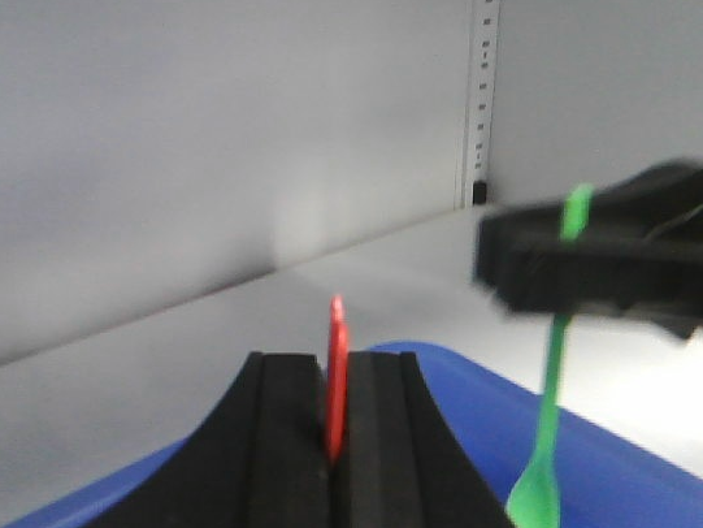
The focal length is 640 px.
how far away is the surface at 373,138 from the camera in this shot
Around 0.569 metres.
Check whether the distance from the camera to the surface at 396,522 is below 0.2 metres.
yes
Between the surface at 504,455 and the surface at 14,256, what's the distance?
Best guess: 0.313 metres.
